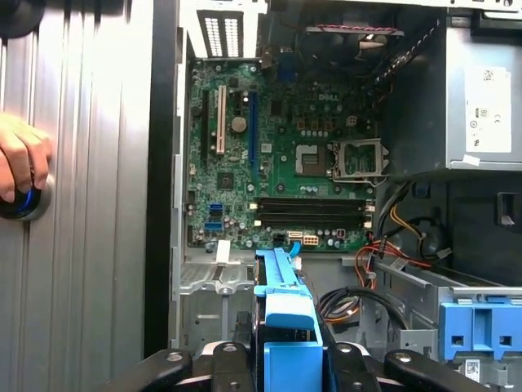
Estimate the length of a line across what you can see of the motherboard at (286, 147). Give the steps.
Physical size ≈ 22.3 cm
Endpoints: (285, 245), (287, 75)
Size in the image = √((287 - 285)² + (245 - 75)²) = 170 px
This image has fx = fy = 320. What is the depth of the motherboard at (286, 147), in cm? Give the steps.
Depth = focal length · physical size / size in the image = 320 · 22.3 / 170 = 42.0 cm
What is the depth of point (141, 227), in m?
0.43
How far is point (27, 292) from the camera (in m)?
0.42
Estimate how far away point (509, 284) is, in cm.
32.3
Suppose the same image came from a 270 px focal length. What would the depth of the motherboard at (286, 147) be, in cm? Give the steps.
Depth = focal length · physical size / size in the image = 270 · 22.3 / 170 = 35.4 cm
